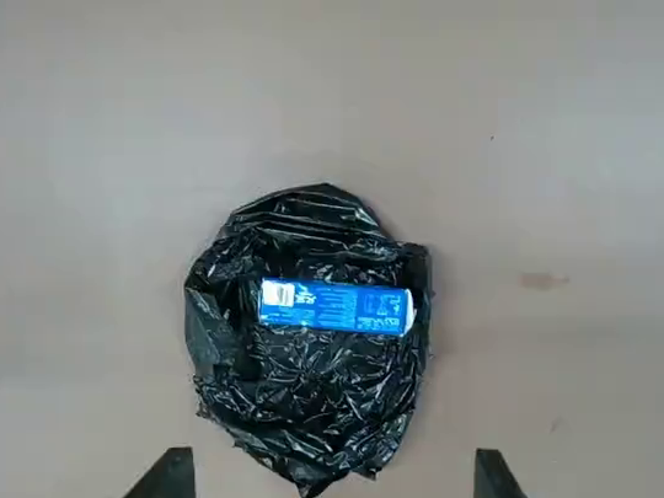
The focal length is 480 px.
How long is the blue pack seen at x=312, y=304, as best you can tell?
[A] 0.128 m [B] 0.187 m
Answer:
[B]
